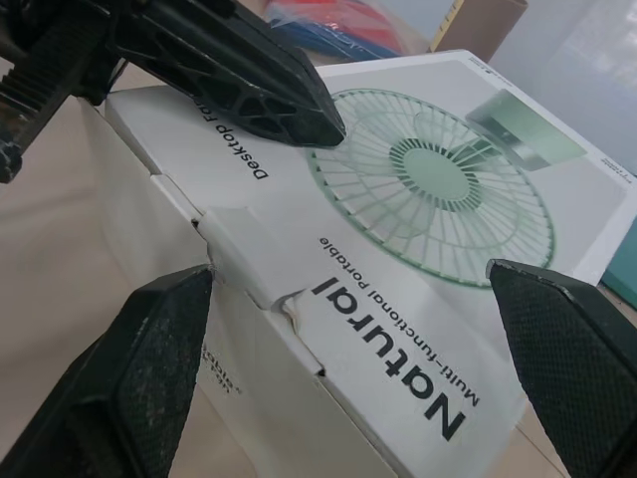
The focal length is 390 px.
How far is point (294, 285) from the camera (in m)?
0.099
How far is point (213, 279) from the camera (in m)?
0.110
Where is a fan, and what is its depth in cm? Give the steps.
Location: (419, 181)
Endpoints: (342, 145), (553, 251)
Apparent size = √((553 − 342)² + (251 − 145)²) = 236 px
Real size ≈ 9.0 cm
Distance from the camera = focal length × real size / apparent size = 390 × 9.0 / 236 = 14.9 cm
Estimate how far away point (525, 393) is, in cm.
10.1
